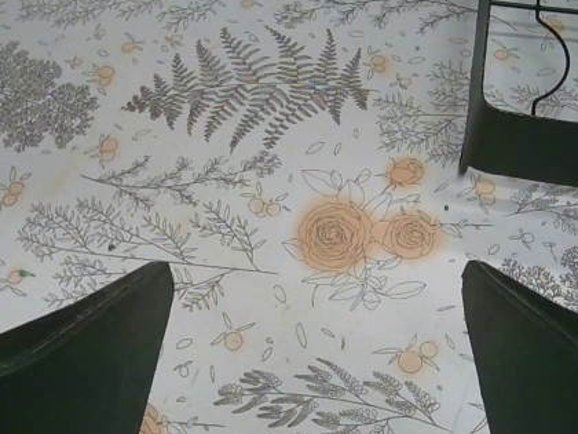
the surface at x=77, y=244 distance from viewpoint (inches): 12.4
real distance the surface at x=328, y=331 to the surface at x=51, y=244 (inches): 6.5
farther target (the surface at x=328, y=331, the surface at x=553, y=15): surface at x=553, y=15
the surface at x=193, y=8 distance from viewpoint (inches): 15.1
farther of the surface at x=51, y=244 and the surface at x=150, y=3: surface at x=150, y=3
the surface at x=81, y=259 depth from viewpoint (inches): 12.2
